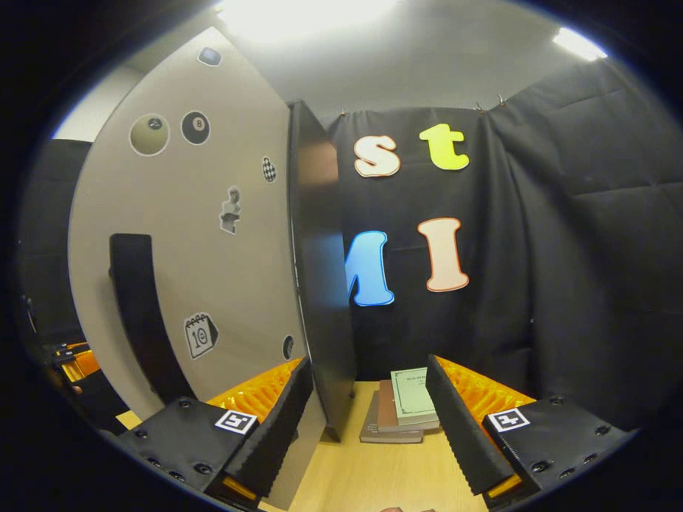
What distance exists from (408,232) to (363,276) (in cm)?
26.0

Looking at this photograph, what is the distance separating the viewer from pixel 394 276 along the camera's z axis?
0.867 metres

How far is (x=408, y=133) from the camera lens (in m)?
0.905

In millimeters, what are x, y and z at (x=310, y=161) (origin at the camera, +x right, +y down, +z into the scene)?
(-70, -232, 469)

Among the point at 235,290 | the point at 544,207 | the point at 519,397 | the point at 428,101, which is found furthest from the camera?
the point at 428,101

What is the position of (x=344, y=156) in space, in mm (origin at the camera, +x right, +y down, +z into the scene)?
(4, -482, 918)

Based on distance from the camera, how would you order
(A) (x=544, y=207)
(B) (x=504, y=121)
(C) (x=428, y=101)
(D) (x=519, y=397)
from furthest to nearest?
1. (C) (x=428, y=101)
2. (B) (x=504, y=121)
3. (A) (x=544, y=207)
4. (D) (x=519, y=397)

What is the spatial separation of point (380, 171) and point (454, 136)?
42.7cm

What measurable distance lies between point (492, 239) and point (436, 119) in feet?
2.324

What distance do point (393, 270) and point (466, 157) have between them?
658mm

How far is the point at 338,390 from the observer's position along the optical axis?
1.587ft

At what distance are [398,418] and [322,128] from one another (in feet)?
2.903

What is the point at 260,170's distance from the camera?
0.319 meters

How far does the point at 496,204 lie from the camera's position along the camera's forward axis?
0.759 metres

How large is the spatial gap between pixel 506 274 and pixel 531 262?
0.116 m

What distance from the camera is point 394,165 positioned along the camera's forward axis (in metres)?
0.899

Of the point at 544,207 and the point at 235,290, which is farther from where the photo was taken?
the point at 544,207

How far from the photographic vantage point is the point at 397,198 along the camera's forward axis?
885 millimetres

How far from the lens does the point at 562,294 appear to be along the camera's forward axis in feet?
1.606

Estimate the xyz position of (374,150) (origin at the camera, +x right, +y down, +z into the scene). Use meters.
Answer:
(0.129, -0.518, 0.910)

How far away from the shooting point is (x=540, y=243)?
0.600 metres

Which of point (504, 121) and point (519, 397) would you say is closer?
point (519, 397)

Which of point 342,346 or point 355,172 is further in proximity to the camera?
point 355,172
